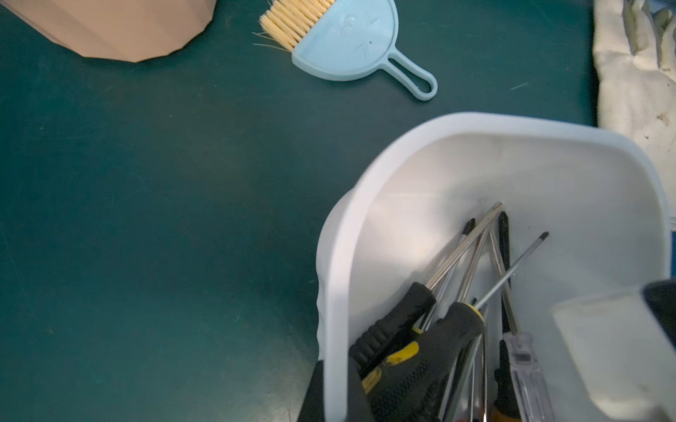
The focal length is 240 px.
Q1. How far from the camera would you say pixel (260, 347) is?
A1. Approximately 0.163 metres.

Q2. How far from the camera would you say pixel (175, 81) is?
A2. Approximately 0.185 metres.

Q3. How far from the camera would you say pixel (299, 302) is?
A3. Approximately 0.171 metres.

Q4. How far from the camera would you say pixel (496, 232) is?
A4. Approximately 0.156 metres.

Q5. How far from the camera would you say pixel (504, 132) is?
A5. Approximately 0.084 metres.

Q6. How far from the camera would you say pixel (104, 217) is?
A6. Approximately 0.165 metres.

